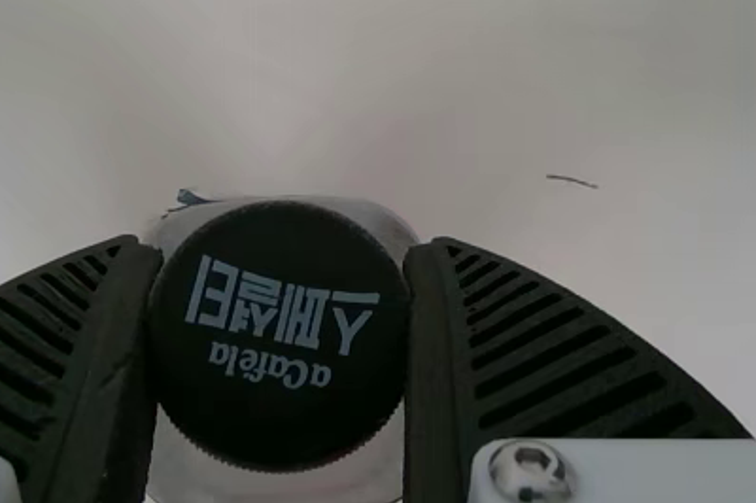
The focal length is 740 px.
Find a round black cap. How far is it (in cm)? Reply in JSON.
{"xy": [278, 303], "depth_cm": 10.8}
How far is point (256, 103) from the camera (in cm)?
29.3
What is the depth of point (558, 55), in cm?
31.8
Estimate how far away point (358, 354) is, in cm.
10.8
